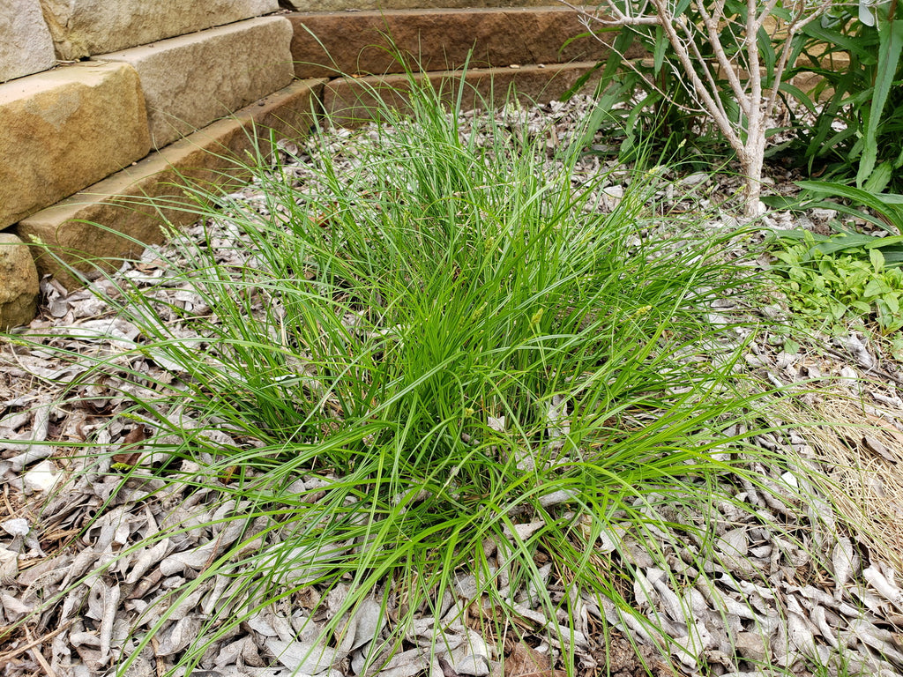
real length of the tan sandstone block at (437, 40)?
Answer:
Roughly 68 centimetres
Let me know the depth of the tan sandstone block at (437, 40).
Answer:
Roughly 172 centimetres
